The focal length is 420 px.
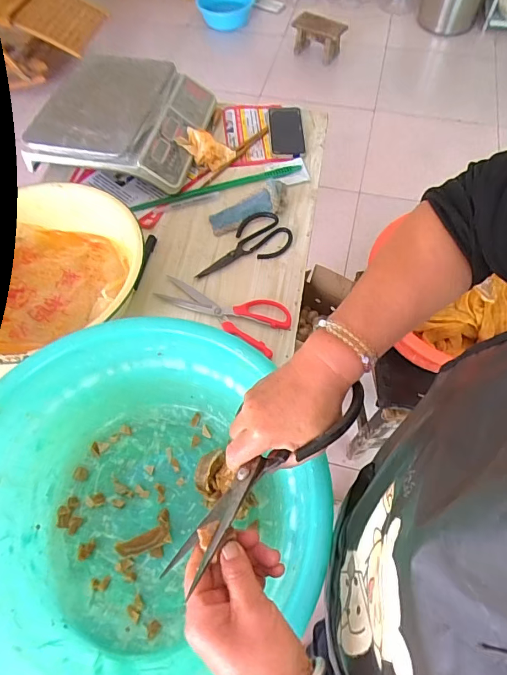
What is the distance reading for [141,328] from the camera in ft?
1.760

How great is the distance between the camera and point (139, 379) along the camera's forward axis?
0.605m

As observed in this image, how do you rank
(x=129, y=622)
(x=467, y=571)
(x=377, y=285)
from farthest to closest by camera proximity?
(x=129, y=622) > (x=377, y=285) > (x=467, y=571)

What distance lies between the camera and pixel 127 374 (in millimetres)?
594

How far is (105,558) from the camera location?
0.557 m

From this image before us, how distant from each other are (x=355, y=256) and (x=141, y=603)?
148.5cm

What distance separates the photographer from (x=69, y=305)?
0.710m

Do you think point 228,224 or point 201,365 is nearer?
point 201,365

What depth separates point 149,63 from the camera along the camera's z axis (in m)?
0.921

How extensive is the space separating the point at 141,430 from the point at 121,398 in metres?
0.060

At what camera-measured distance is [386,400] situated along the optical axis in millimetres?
947

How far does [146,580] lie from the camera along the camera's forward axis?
54.3 centimetres

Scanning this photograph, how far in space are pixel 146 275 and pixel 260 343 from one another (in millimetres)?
252

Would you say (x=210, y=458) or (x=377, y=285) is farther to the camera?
(x=210, y=458)

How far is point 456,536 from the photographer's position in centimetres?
17.8

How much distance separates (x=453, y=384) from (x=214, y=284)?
53.8 centimetres

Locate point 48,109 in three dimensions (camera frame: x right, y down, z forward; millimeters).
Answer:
(-428, -476, 878)

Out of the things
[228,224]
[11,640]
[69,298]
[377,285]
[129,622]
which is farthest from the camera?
[228,224]

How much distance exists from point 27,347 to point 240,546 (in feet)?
1.606

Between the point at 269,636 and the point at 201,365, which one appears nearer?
the point at 269,636

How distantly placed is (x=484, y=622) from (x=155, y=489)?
48.8 centimetres

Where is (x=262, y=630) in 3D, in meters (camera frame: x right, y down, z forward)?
(0.006, 0.194, 0.279)

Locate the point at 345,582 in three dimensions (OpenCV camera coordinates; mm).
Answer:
(73, 196, 336)
